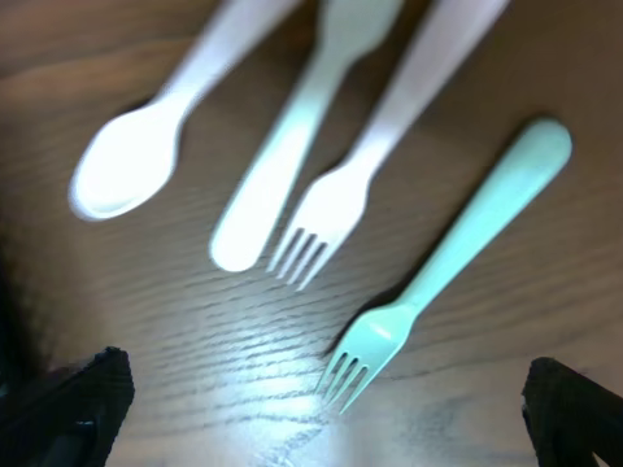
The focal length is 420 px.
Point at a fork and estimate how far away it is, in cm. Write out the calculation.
Location: (537, 156)
Endpoints: (324, 394), (562, 127)
Span in the image = √((562 - 324)² + (394 - 127)²) = 358 px
True span ≈ 16.5 cm
Depth = focal length × true span / span in the image = 420 × 16.5 / 358 = 19.4 cm
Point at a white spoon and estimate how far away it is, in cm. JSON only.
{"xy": [127, 161], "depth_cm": 18.7}
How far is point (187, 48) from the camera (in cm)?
17.9
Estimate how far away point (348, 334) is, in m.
0.201
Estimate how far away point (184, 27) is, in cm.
17.7
